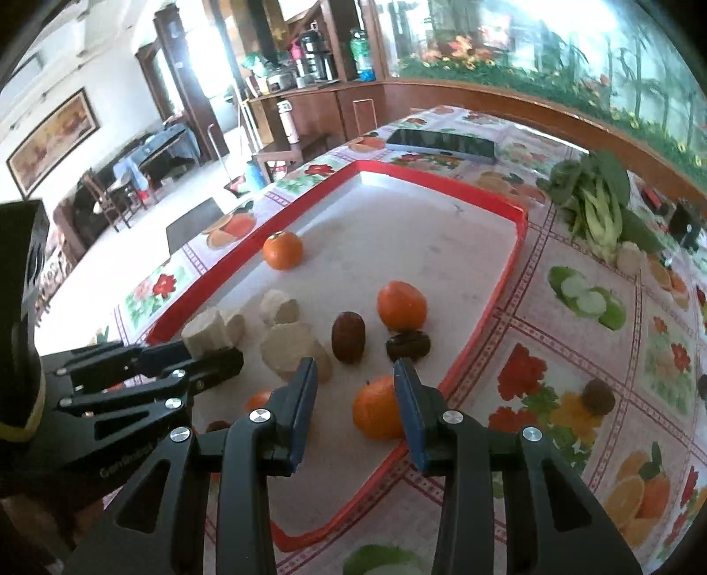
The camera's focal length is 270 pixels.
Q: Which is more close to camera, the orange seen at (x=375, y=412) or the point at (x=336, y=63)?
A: The orange seen at (x=375, y=412).
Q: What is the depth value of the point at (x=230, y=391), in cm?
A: 16.8 cm.
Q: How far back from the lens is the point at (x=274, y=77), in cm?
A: 119.2 cm.
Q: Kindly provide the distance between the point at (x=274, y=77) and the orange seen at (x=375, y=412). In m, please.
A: 1.789 m.
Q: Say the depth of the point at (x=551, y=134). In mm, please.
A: 715 mm.
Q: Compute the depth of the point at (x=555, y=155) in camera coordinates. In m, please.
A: 0.302 m.
